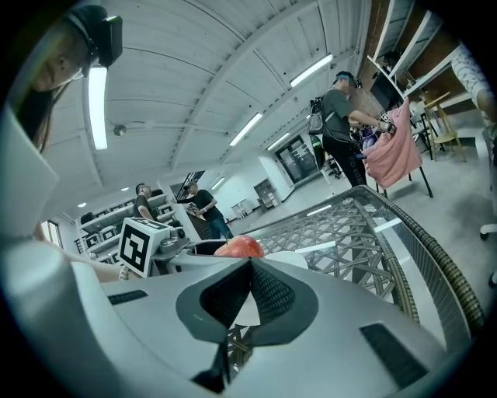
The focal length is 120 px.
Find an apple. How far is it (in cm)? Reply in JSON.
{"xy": [241, 246], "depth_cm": 16.3}
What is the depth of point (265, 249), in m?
0.345
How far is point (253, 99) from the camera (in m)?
2.433
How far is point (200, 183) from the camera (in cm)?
515.4
